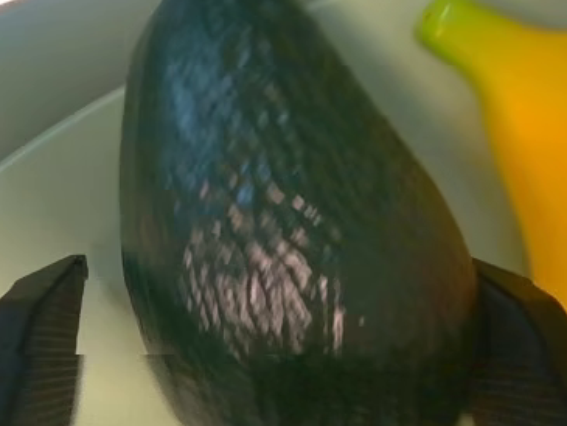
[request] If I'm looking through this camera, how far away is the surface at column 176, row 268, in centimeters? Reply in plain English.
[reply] From where the picture was taken, the surface at column 176, row 268 is about 9.5 centimeters away.
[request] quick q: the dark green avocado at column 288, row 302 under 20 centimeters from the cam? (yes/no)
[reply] yes
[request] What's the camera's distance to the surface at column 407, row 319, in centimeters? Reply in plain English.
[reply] In camera coordinates, the surface at column 407, row 319 has a depth of 9.6 centimeters.
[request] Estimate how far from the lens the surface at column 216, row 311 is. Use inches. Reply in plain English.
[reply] From the viewpoint of this photo, the surface at column 216, row 311 is 3.6 inches away.
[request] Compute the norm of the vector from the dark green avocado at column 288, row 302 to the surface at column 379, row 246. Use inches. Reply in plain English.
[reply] A string stretched from the dark green avocado at column 288, row 302 to the surface at column 379, row 246 would measure 0.6 inches.
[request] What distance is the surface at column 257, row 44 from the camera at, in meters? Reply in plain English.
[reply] Looking through the camera, the surface at column 257, row 44 is about 0.096 meters away.
